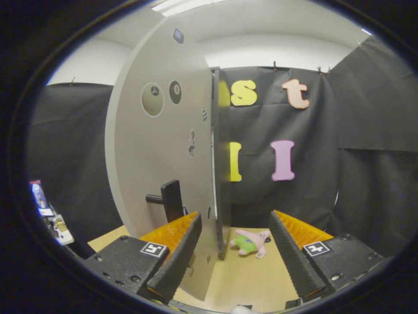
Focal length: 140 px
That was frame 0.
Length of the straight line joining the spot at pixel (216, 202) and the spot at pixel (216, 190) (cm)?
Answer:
I'd say 5.4 cm.
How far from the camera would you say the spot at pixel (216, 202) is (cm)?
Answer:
Close to 47.9 cm.
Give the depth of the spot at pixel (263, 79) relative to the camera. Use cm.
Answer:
Depth: 84.4 cm.
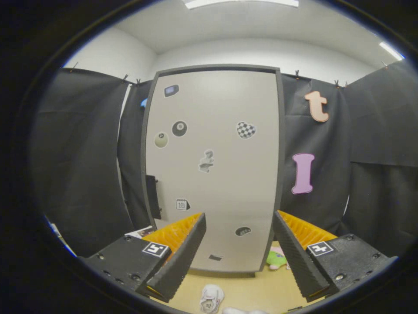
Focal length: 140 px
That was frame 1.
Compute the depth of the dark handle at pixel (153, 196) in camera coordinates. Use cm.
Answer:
It's about 39.0 cm away.
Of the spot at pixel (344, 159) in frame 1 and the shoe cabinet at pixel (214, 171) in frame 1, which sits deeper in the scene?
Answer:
The spot at pixel (344, 159) in frame 1 is more distant.
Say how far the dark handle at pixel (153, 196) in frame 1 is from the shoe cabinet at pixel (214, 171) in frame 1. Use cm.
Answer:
It comes to 21.2 cm.
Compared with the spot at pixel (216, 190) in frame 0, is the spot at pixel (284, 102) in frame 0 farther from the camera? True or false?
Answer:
True
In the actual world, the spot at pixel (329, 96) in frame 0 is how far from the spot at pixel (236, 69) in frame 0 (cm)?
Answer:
Close to 76.7 cm.
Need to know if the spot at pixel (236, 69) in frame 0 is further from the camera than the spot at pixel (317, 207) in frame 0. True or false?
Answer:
True
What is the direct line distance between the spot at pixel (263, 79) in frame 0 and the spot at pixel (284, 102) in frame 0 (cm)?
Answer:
Around 28.9 cm, point to point.
